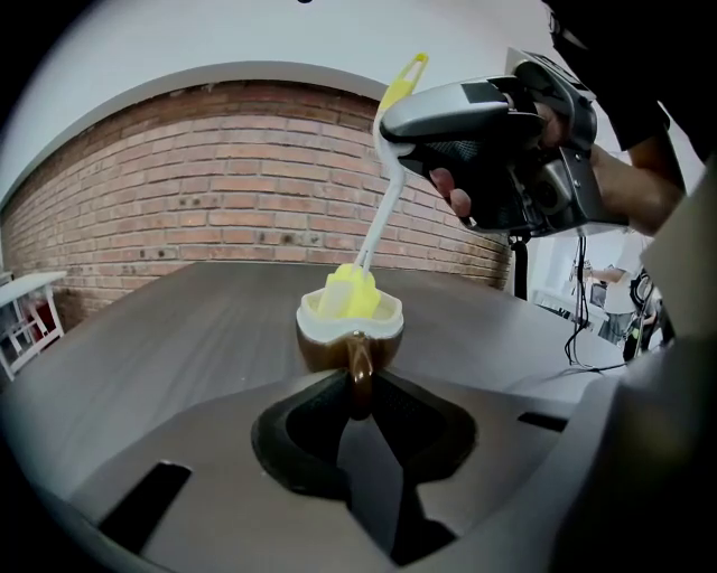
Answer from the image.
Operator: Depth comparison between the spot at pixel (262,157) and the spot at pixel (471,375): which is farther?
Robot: spot at pixel (262,157)
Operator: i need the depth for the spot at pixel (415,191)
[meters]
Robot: 0.652
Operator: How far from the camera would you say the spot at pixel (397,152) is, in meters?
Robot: 0.090
